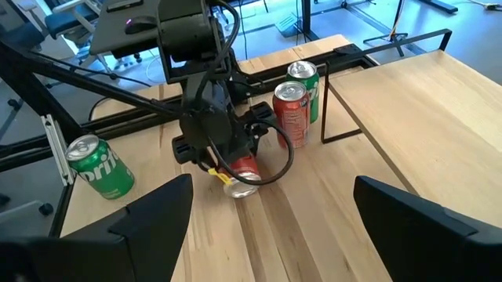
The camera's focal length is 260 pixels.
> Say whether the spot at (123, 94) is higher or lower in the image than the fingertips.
The spot at (123, 94) is higher in the image.
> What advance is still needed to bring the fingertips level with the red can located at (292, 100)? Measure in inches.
12.7 in from the fingertips.
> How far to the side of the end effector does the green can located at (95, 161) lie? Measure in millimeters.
Around 271 mm to the left.
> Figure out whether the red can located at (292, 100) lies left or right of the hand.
Right.
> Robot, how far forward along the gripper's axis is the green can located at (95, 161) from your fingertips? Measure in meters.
Close to 0.274 m.
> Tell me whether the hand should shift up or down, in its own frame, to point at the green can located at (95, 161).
You'd move down.
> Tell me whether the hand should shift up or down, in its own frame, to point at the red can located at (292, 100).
It's down in the gripper's frame.
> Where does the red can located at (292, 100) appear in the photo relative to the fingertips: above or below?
The red can located at (292, 100) appears above the fingertips in the photo.
